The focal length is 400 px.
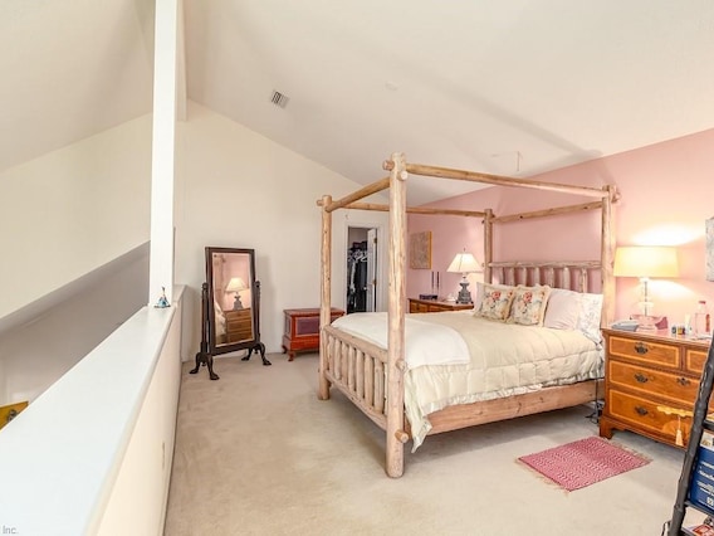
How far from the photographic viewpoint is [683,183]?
9.60 feet

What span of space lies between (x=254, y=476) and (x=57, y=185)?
403cm

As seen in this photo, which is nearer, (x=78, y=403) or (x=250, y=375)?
(x=78, y=403)

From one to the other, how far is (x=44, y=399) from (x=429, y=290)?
556 centimetres

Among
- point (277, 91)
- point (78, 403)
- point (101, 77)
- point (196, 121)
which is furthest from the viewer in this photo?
point (196, 121)

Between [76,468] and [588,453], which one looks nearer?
[76,468]

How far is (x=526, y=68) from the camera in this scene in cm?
275

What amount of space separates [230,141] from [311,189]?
1289 millimetres

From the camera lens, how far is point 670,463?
254 cm

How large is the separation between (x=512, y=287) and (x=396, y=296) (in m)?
1.82

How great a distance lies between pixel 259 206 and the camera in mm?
5751

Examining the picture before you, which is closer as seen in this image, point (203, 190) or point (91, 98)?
point (91, 98)

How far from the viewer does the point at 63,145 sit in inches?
178

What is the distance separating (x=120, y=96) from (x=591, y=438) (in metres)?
5.30

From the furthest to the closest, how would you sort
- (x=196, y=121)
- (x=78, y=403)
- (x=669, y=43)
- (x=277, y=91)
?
(x=196, y=121) > (x=277, y=91) > (x=669, y=43) > (x=78, y=403)

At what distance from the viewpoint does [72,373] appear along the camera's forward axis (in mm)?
1055

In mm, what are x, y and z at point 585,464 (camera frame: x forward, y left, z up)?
(2529, -1493, -1285)

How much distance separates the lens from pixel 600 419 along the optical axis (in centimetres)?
298

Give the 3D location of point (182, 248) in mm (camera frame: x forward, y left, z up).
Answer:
(5345, 2299, 257)

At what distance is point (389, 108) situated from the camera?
3901 mm

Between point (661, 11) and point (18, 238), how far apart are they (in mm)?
5752

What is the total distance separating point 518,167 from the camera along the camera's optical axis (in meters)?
4.16

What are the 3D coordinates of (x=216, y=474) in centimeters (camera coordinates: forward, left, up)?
(247, 86, -127)
